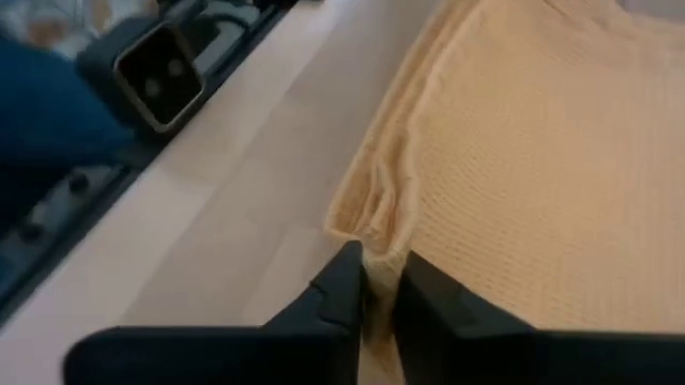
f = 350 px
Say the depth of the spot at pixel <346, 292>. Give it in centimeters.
The depth is 7.0 centimeters.
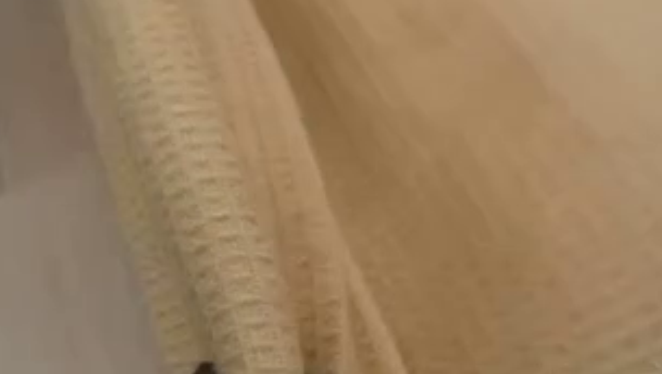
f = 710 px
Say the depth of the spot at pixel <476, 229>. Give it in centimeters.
The depth is 14.2 centimeters.
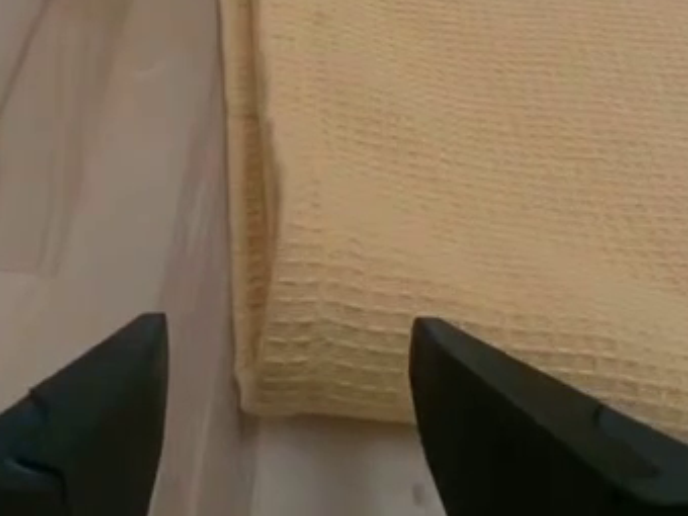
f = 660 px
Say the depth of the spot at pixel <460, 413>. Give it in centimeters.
The depth is 9.2 centimeters.
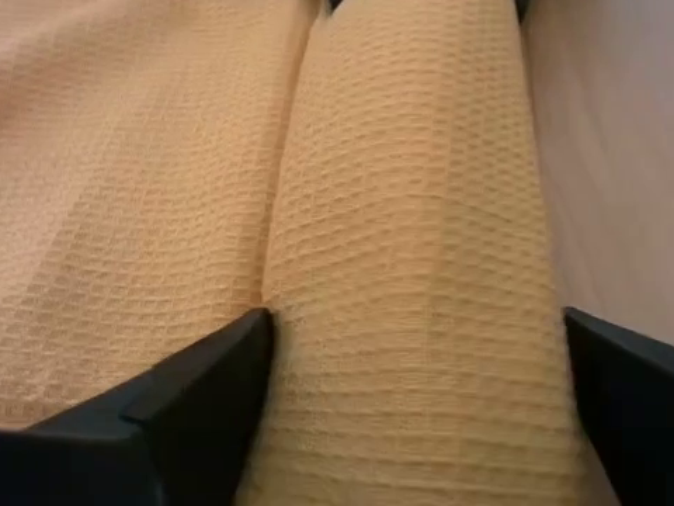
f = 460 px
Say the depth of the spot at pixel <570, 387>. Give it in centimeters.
The depth is 9.0 centimeters.
